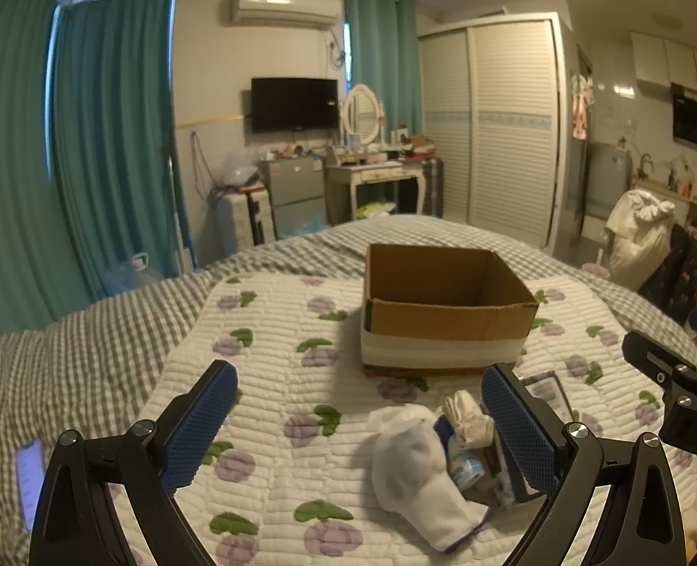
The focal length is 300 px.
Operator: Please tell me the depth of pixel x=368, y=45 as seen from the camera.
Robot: 2.01 metres
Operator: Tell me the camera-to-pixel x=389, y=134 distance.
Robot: 2.46 metres
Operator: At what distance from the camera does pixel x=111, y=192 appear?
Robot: 1.51 metres
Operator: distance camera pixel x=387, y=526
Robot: 0.20 metres
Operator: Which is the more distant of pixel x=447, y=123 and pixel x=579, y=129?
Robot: pixel x=447, y=123
